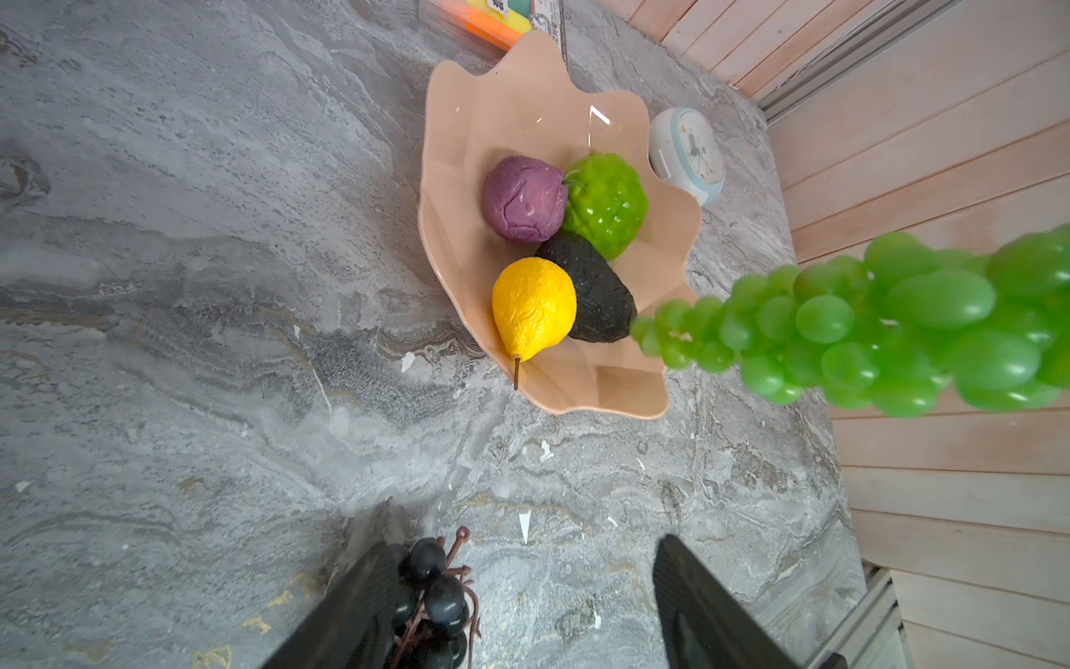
Input: how wide would u say the small yellow fruit located at [533, 298] is
a: 1.4in
b: 2.8in
c: 1.0in
d: 2.0in
Output: d
Input: will need to grip the purple round fruit located at [525, 193], how wide is it
a: 0.4in
b: 0.7in
c: 1.2in
d: 2.2in
Output: d
Input: If I'm looking through this camera, how far away is the dark bumpy avocado located at [603, 298]?
a: 20.5in
b: 10.2in
Output: b
Input: What's the spatial distance between the small yellow fruit located at [533, 298] and the dark bumpy avocado located at [603, 298]?
a: 2.8in
b: 1.4in
Output: a
Input: Would you say the fruit bowl located at [518, 110] or the small yellow fruit located at [533, 298] is farther from the camera?
a: the fruit bowl
b: the small yellow fruit
Output: a
Input: Tell me the distance between the camera and the purple round fruit located at [525, 193].
a: 9.3in
b: 16.3in
Output: a
